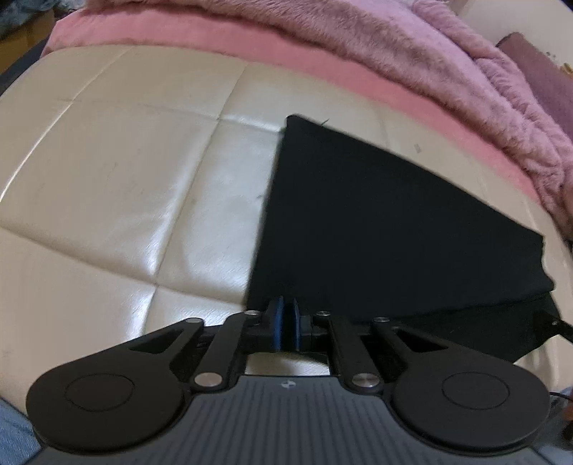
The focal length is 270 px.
Does the spot at pixel (x=136, y=352) lie beyond 100 mm of the camera?
no
Which is nearest the camera out of the spot at pixel (x=134, y=243) and the spot at pixel (x=238, y=197)?
the spot at pixel (x=134, y=243)
What's the distance from my viewpoint to the spot at pixel (x=217, y=302)?
approx. 171 mm
Please report the distance between the lens and the spot at pixel (x=321, y=316).
approx. 107 mm
Straight-line distance, the spot at pixel (x=321, y=316) to the spot at pixel (x=217, y=302)?
approx. 89 mm
I want to know how far the spot at pixel (x=100, y=181) is from the camera.
approx. 181 mm
